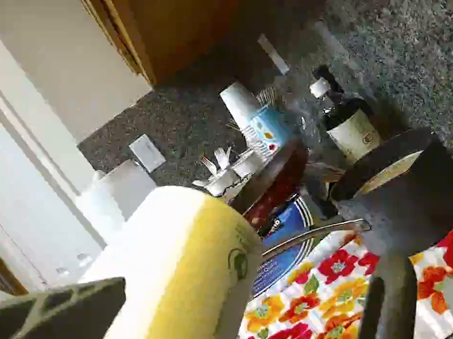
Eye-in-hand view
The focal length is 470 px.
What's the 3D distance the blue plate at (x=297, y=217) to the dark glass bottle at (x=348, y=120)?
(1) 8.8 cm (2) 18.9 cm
(2)
